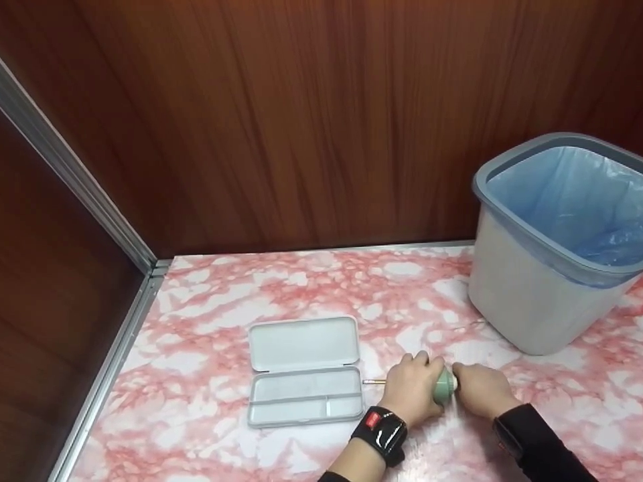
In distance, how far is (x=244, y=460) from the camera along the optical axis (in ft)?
1.908

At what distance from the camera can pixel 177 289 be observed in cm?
85.1

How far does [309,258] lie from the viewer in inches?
33.56

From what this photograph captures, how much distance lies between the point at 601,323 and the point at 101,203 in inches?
41.09

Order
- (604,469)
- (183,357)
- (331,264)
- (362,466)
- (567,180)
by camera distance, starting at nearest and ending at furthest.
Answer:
(362,466), (604,469), (567,180), (183,357), (331,264)

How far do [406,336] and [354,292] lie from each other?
15.0cm

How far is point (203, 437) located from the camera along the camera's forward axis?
2.026 feet

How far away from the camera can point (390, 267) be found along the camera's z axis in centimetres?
80.0

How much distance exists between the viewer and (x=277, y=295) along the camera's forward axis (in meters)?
0.796

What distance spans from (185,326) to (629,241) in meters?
0.814

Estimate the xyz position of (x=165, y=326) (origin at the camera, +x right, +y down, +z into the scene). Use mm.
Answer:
(-331, 185, 784)

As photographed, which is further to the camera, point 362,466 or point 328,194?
point 328,194

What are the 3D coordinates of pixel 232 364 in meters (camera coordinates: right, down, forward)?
(-0.172, 0.241, 0.699)

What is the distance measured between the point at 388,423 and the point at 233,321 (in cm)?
40.9

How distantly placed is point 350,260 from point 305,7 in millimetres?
502

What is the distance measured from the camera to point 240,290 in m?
0.823

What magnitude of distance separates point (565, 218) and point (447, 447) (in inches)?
17.40

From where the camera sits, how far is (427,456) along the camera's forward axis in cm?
53.9

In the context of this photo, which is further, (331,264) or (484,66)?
(331,264)

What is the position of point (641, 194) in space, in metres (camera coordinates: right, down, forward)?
(0.480, -0.070, 0.492)

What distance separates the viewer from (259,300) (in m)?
0.793

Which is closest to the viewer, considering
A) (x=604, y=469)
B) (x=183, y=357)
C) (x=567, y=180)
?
(x=604, y=469)

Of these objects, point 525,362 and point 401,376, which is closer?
point 401,376
